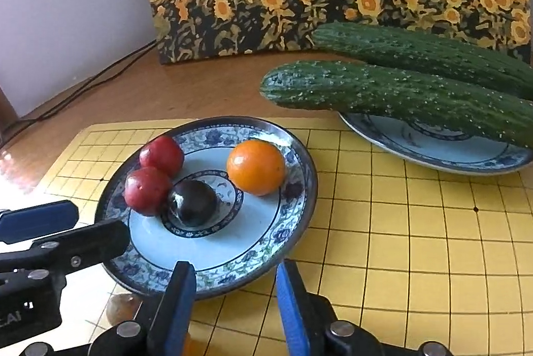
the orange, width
The orange: about 1.4 inches.
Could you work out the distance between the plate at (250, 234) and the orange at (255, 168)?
Somewhere around 1.5 inches.
